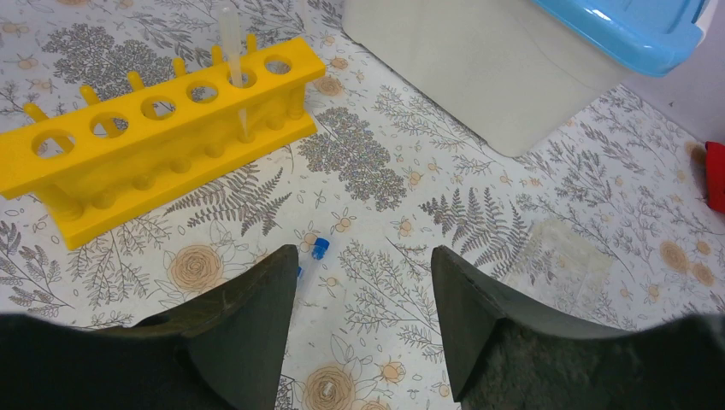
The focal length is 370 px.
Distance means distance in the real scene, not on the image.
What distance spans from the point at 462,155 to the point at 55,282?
0.391m

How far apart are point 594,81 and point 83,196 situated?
0.421 meters

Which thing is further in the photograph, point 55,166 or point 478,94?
point 478,94

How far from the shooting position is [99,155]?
0.754 ft

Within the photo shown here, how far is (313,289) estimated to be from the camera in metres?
0.318

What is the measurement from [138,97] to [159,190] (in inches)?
3.24

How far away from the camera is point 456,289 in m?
0.108

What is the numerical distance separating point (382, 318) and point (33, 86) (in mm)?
377

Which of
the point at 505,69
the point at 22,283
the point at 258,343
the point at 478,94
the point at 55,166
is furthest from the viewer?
the point at 478,94

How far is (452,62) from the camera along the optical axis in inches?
15.03

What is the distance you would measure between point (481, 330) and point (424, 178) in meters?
0.319

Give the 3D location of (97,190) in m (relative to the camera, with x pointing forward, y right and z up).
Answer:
(0.284, -0.209, 0.014)

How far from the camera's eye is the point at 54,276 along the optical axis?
0.275 metres

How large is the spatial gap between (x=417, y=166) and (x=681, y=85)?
1.485ft

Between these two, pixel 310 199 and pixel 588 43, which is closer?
pixel 588 43

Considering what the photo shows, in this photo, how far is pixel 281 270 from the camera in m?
0.122

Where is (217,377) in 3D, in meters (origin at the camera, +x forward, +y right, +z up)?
(0.071, -0.029, -0.032)

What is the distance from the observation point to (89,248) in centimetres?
28.9

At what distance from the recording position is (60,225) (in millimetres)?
277

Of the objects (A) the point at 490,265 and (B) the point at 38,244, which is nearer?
(B) the point at 38,244

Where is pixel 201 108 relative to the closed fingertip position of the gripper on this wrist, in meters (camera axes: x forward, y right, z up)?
(0.112, -0.116, 0.090)

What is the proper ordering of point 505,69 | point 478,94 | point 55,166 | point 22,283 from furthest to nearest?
point 478,94, point 505,69, point 22,283, point 55,166

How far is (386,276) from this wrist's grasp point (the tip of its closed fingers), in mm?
196

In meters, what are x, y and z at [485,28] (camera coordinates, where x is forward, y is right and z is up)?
(0.333, 0.108, 0.164)

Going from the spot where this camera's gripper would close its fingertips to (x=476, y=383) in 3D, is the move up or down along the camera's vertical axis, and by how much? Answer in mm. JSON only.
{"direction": "down", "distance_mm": 24}

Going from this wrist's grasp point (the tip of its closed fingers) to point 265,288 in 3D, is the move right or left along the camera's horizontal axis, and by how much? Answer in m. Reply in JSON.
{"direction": "left", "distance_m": 0.027}

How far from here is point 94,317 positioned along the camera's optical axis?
0.271m
